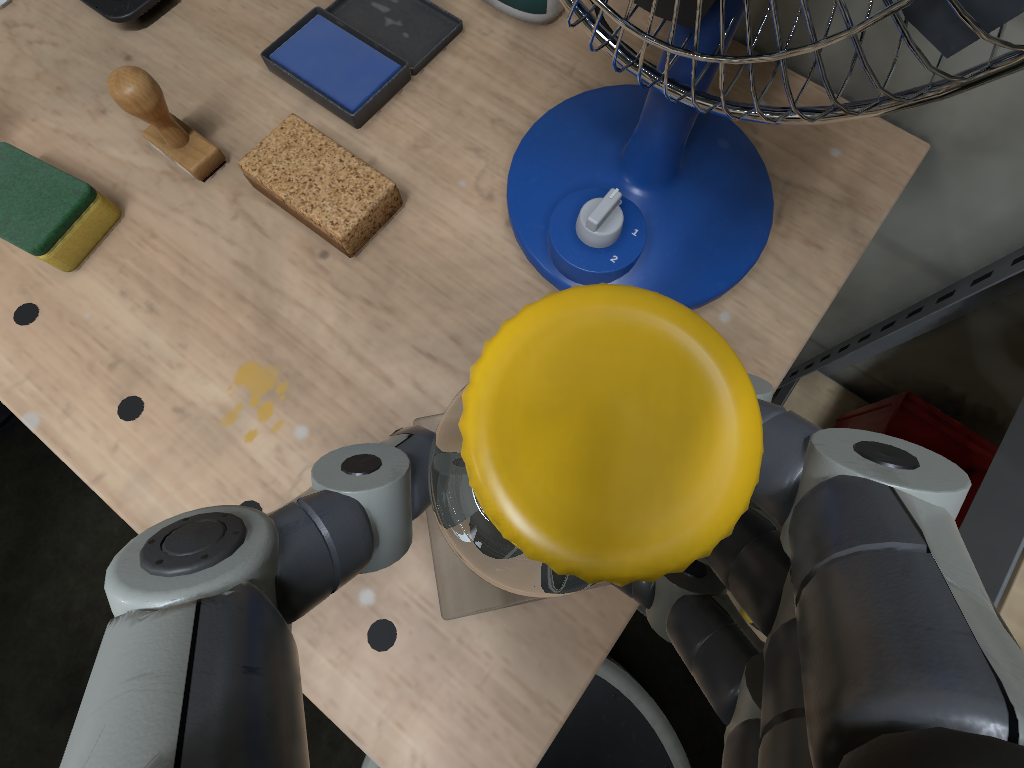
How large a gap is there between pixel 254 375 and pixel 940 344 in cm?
72.3

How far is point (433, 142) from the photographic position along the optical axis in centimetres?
39.8

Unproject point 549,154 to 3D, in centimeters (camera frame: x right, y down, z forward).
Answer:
(2.9, -17.9, 36.6)

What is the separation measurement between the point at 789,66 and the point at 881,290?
0.280m

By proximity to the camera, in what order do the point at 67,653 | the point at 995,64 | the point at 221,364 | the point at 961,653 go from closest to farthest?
1. the point at 961,653
2. the point at 995,64
3. the point at 221,364
4. the point at 67,653

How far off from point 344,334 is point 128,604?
0.286 meters

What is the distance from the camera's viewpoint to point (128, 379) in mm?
341

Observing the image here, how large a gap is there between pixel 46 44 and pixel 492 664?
65.0 centimetres

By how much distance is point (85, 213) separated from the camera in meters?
0.352

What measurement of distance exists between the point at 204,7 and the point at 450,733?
25.03 inches

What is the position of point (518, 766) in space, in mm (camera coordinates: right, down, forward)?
(4, 225, 276)

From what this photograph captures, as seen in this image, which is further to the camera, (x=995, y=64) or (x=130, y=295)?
(x=130, y=295)

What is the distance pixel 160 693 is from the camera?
0.064 meters

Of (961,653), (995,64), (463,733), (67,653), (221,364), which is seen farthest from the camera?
(67,653)

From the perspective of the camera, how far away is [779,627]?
93 millimetres

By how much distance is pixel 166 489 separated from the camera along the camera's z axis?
1.049 feet

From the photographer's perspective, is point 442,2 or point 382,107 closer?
point 382,107

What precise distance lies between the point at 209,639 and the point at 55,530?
5.111ft

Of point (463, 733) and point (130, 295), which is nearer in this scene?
point (463, 733)

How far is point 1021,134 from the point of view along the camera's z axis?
359 millimetres

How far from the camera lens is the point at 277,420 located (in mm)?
333

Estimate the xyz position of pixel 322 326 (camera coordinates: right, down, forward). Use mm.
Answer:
(-142, -43, 352)

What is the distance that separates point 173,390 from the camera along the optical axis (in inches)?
13.33
